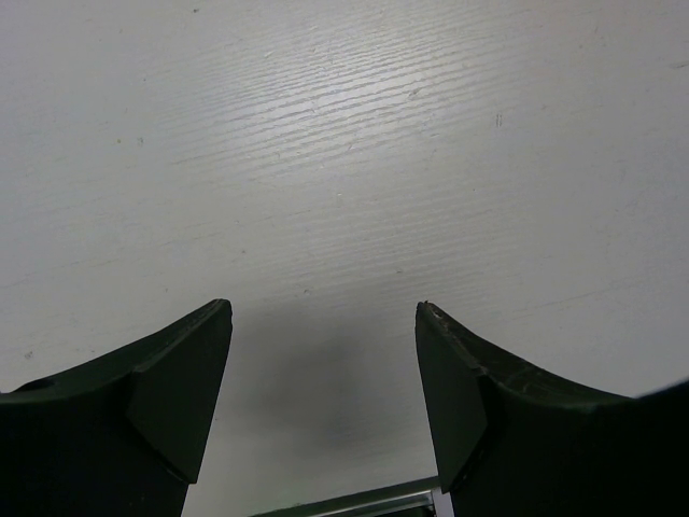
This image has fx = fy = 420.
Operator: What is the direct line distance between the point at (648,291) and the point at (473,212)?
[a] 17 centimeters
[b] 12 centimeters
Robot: b
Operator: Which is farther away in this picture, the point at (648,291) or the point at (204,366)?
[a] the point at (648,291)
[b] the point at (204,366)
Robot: a
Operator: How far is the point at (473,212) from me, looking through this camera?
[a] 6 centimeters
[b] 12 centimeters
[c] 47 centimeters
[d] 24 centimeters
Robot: d
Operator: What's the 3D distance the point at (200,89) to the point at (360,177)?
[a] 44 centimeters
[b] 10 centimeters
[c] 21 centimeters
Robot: b
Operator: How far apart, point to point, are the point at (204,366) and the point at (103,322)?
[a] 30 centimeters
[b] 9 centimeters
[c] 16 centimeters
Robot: c
